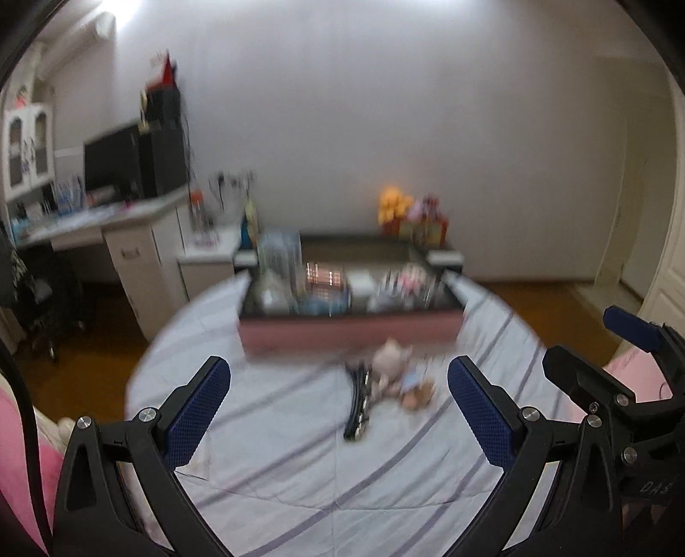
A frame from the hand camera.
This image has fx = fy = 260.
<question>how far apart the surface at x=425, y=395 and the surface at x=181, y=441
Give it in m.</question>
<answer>approx 0.229 meters</answer>
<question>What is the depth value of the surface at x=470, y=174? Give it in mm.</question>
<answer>Somewhere near 1368 millimeters.</answer>
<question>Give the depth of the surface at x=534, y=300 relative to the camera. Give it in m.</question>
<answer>About 1.661 meters from the camera.</answer>
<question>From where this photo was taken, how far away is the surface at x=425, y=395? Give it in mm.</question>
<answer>234 millimeters, roughly.</answer>
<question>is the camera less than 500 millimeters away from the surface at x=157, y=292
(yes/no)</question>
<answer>No</answer>
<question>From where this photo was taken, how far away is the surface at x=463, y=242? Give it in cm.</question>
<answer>The camera is 160.0 centimeters from the surface at x=463, y=242.</answer>
